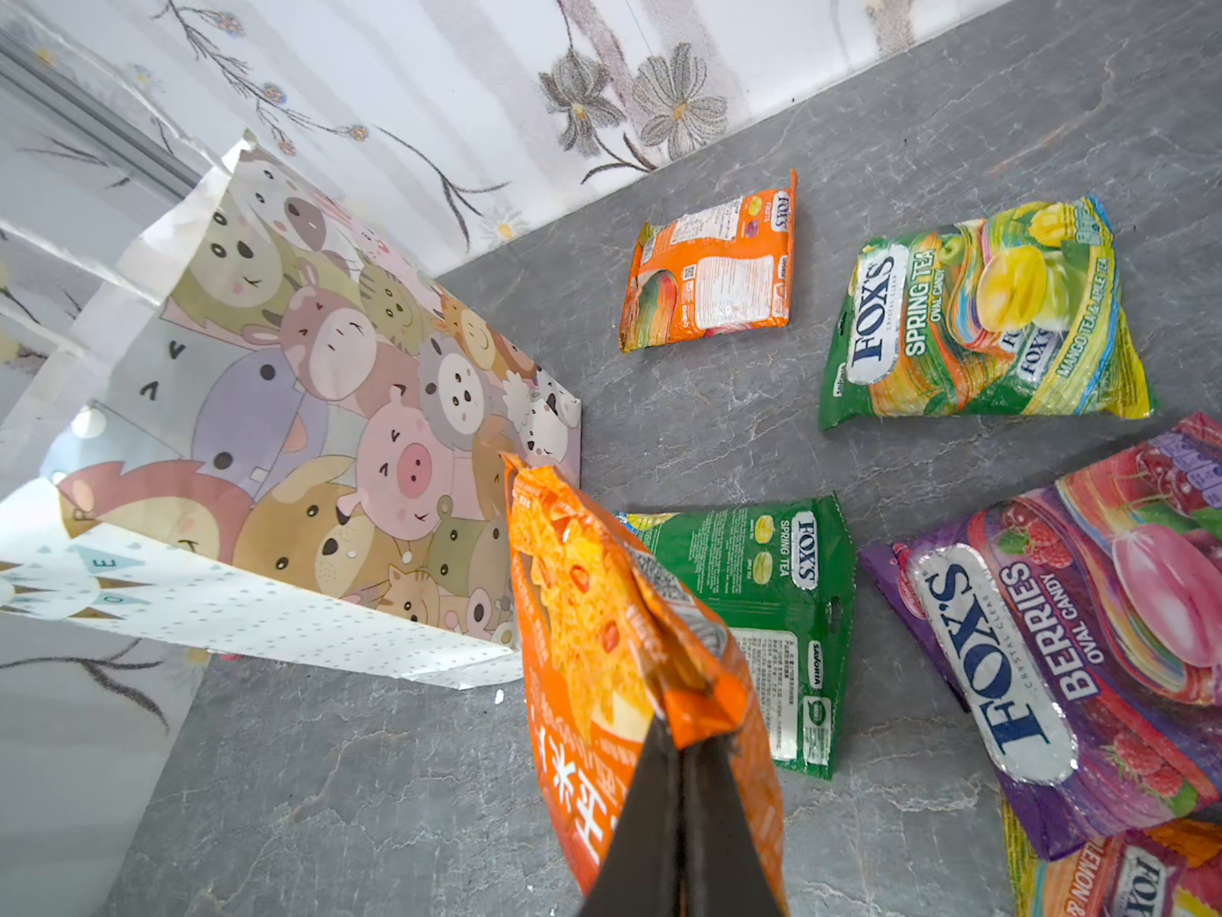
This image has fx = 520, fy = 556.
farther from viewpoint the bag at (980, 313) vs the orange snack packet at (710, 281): The orange snack packet.
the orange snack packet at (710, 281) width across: 14.5 cm.
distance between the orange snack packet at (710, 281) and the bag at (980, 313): 19.7 cm.
